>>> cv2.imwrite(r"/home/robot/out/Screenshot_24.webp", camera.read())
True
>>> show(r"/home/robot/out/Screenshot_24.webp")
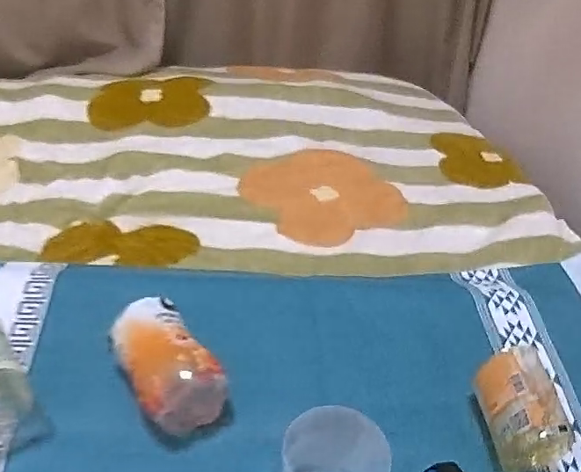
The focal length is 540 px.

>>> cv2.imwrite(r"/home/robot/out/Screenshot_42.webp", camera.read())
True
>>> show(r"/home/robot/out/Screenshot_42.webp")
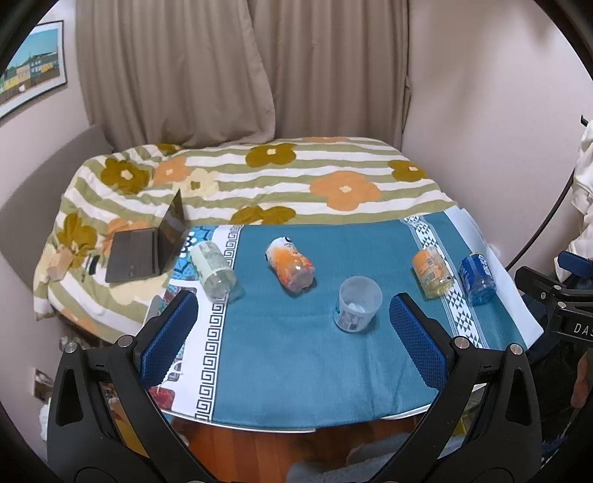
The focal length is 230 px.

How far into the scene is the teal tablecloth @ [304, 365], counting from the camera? roughly 0.293 m
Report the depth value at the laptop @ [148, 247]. roughly 0.736 m
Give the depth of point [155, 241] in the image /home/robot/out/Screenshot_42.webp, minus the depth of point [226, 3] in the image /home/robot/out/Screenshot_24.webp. -0.626 m
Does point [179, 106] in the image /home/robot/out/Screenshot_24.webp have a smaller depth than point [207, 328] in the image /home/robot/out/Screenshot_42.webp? no
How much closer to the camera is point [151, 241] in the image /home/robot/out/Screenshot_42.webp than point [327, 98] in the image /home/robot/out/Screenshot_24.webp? 0.471 m
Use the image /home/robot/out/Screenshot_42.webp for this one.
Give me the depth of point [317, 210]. roughly 0.854 m
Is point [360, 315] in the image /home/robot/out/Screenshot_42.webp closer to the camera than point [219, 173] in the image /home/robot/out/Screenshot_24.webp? yes
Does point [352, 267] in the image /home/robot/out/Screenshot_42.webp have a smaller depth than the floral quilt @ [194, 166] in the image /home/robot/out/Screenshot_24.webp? yes
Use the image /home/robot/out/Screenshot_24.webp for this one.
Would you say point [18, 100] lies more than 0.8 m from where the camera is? yes
